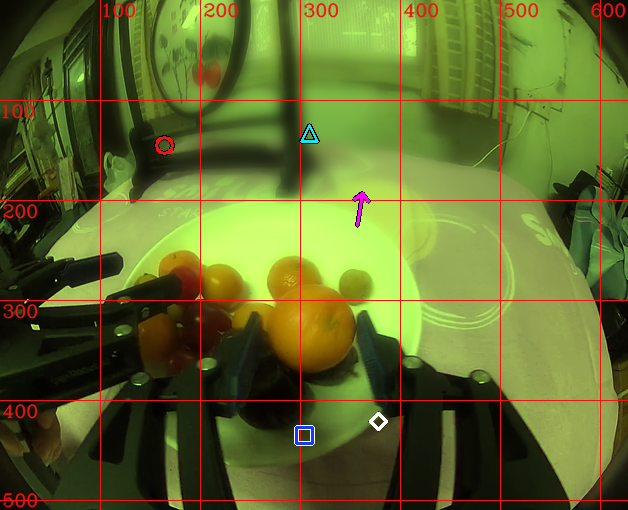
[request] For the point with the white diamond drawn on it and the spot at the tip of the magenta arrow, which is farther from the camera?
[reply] spot at the tip of the magenta arrow
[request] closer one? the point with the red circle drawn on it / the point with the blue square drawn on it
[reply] point with the blue square drawn on it
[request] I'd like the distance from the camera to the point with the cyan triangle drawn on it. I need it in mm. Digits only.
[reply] 900
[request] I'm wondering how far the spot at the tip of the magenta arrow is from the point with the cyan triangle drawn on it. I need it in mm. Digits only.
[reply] 734
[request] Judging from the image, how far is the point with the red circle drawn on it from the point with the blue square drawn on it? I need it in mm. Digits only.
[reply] 1428
